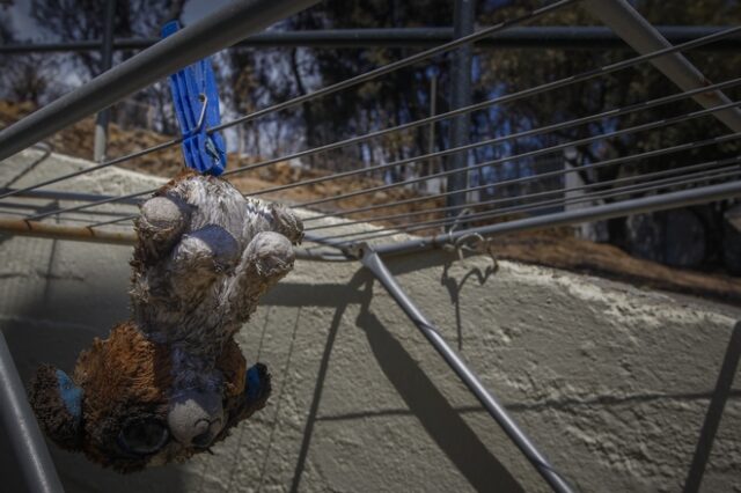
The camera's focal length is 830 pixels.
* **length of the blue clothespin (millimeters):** 81
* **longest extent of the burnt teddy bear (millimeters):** 142
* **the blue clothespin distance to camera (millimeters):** 423
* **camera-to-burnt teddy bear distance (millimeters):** 393
